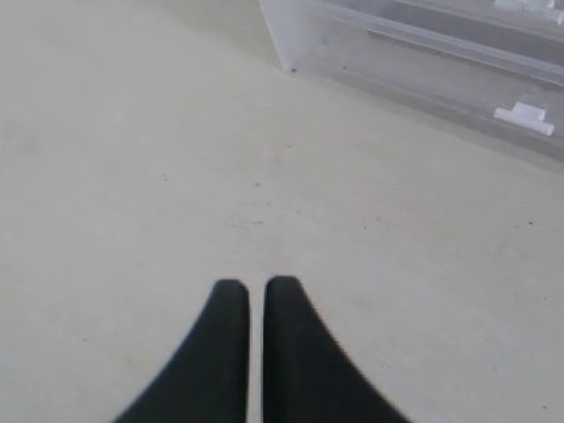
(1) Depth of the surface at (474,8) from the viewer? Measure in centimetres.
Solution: Roughly 32 cm.
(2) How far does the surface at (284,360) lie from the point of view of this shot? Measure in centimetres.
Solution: That's 9 cm.
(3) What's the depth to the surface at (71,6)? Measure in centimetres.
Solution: The depth is 60 cm.
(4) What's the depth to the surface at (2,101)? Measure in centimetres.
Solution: It's roughly 54 cm from the lens.
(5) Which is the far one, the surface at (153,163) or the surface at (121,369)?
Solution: The surface at (153,163), it's more distant.
